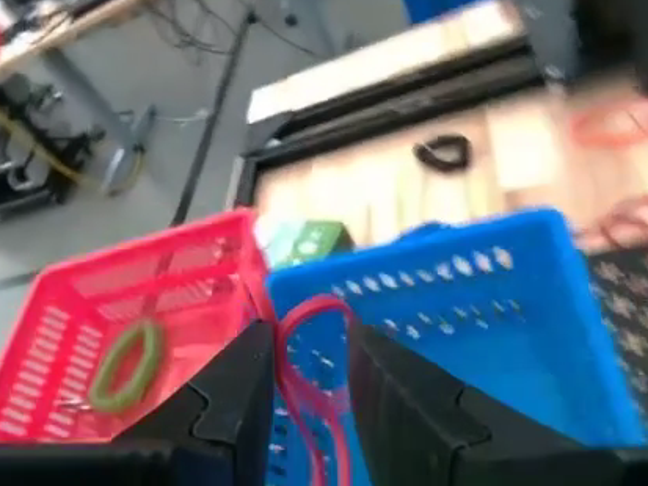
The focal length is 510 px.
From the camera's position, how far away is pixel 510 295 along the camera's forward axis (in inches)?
7.96

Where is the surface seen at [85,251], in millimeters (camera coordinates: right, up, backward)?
(-1104, -39, -2238)

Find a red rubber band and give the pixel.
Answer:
(308, 397)

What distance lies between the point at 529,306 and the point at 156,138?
267.9cm

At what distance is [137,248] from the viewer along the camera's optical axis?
26.5 cm

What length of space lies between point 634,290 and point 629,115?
0.29 metres

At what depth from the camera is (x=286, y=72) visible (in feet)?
8.09

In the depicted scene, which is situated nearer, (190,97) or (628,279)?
(628,279)

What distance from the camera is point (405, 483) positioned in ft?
0.25

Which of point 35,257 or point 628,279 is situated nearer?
point 628,279

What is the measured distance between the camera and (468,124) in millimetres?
507

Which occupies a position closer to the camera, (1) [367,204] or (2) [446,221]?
(2) [446,221]

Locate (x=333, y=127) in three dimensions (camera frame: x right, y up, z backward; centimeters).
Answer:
(0.8, 12.6, -56.8)

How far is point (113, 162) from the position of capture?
2594mm

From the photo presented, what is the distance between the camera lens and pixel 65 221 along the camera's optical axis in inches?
98.47

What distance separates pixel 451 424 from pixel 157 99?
3.15m

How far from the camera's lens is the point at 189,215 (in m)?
2.08

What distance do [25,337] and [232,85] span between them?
254.5 centimetres
